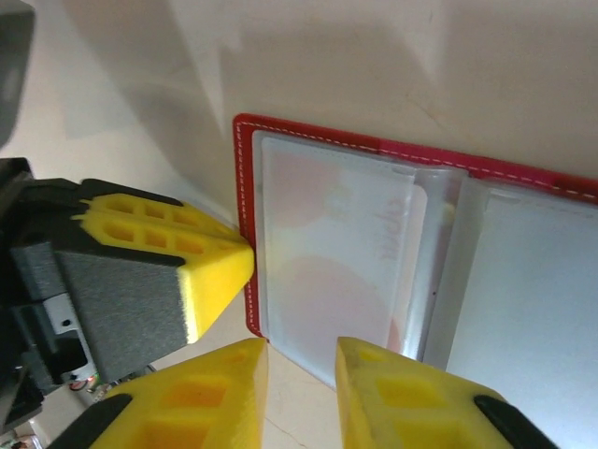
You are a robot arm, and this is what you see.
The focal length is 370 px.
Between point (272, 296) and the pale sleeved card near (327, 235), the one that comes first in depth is the pale sleeved card near (327, 235).
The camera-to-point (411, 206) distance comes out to 9.7 centimeters.
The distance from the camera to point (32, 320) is 11.3 centimeters.
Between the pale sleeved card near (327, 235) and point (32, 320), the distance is 9.6 centimeters.
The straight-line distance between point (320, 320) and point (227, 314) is 7.9 centimeters.
